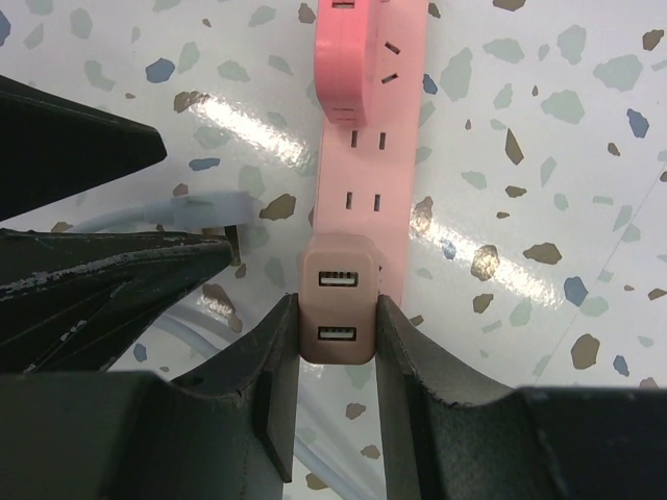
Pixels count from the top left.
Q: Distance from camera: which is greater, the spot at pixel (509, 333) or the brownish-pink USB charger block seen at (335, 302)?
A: spot at pixel (509, 333)
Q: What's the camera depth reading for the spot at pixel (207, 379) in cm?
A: 7.4
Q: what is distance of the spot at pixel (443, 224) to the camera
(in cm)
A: 21.3
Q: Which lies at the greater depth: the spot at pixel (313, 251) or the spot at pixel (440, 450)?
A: spot at pixel (313, 251)
